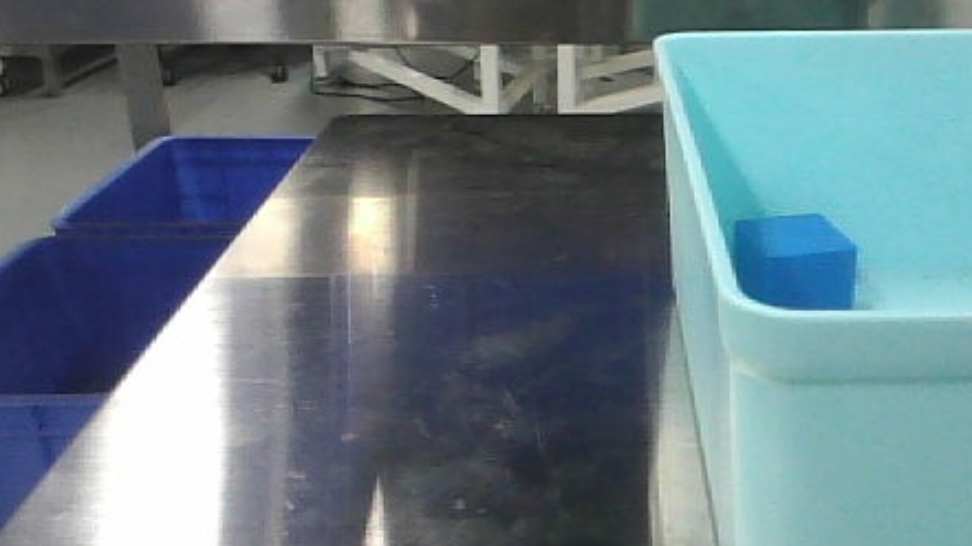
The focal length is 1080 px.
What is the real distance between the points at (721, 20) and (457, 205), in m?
0.20
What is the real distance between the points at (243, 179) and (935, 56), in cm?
119.9
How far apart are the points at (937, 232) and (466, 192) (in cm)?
34.0
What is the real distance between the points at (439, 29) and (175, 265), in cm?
60.6
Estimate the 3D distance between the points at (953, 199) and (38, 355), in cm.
96.1
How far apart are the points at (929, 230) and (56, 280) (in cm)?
97.8
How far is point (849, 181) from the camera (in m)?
0.43
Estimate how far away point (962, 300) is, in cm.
42.8
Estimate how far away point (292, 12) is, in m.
0.63
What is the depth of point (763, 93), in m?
0.42
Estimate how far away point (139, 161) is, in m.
1.38
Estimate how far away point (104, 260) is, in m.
1.12
